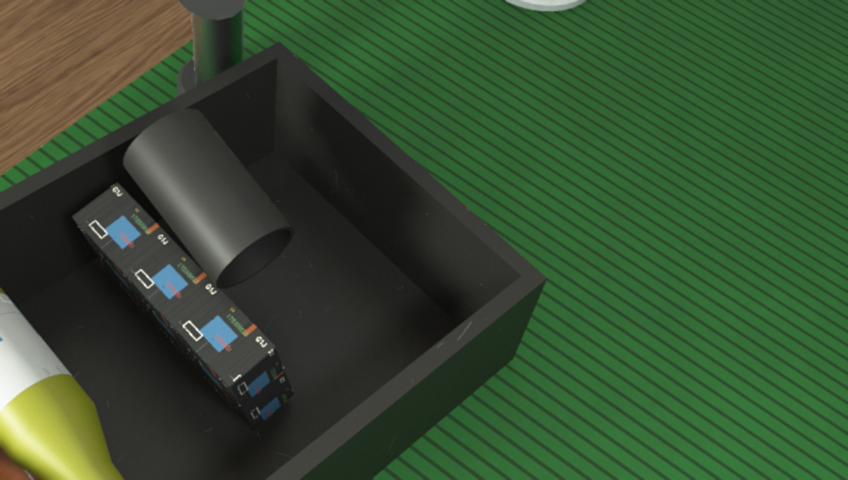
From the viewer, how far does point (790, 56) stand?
1128mm

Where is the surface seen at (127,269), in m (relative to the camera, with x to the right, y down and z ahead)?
(-0.208, 0.021, 0.743)

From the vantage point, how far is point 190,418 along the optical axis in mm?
790

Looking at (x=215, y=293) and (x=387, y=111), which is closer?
(x=215, y=293)

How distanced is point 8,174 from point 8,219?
0.551ft

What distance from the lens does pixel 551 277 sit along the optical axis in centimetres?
91.5

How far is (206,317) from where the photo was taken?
2.379ft

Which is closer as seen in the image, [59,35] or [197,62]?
[197,62]

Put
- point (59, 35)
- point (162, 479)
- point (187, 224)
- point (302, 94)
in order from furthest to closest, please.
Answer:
point (59, 35)
point (302, 94)
point (162, 479)
point (187, 224)

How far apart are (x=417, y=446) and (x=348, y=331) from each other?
0.364ft

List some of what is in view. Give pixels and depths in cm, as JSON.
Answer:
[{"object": "box", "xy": [186, 305], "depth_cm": 73.0}]

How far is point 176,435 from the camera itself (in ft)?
2.561

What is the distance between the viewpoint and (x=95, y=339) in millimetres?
817

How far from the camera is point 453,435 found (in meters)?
0.815

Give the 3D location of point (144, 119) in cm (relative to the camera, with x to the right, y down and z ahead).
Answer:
(-21.2, -9.1, 80.0)

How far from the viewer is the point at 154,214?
878 mm

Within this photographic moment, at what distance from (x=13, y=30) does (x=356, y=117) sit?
131.7 cm

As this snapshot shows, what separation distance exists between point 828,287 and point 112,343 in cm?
62.1
